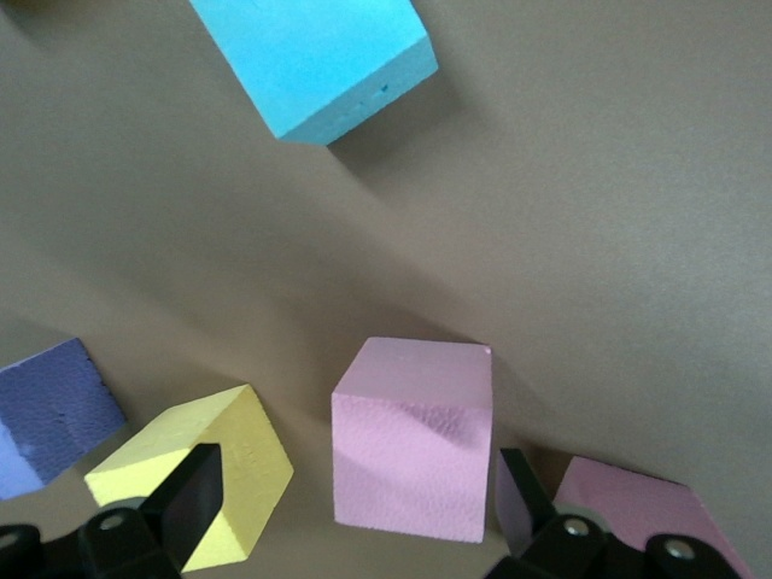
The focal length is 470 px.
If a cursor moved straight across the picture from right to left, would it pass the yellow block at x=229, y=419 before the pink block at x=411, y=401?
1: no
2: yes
1
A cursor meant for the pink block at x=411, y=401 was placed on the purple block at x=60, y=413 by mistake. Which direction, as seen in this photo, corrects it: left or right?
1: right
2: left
1
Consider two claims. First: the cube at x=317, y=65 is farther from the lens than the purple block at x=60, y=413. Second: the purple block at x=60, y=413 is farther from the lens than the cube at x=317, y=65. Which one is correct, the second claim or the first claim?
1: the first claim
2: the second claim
2
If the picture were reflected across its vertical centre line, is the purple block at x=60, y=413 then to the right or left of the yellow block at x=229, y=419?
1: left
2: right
2
